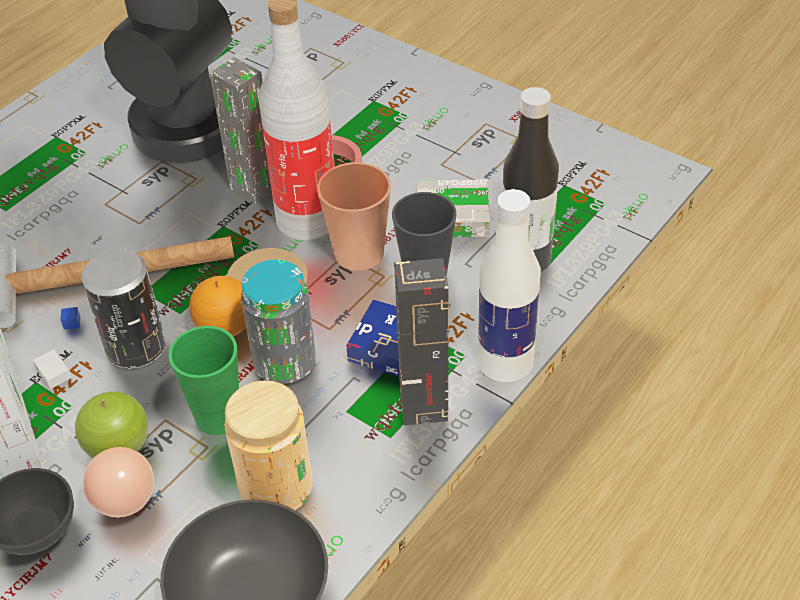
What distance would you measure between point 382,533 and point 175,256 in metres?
0.434

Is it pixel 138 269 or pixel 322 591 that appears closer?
pixel 322 591

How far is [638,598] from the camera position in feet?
6.580

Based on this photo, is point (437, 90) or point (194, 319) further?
point (437, 90)

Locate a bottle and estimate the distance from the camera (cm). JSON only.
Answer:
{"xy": [295, 128], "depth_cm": 130.3}

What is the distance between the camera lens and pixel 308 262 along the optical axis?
1.399 meters

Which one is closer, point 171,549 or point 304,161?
point 171,549

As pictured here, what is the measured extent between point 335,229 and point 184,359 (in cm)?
24.2

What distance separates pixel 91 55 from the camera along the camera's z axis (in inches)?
66.75

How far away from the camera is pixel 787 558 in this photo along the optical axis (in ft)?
6.721

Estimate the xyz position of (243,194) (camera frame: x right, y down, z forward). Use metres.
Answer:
(-0.192, -0.130, 1.477)

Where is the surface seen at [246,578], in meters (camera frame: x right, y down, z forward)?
(-0.142, 0.258, 1.113)

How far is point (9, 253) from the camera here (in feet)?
4.564

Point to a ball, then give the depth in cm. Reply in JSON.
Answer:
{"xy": [118, 482], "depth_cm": 112.3}

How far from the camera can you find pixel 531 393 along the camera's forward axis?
50.54 inches

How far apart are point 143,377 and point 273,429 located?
0.271 metres

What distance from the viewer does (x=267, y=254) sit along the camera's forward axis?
55.31 inches

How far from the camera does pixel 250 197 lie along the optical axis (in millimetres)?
1469

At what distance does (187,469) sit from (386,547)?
0.725 feet
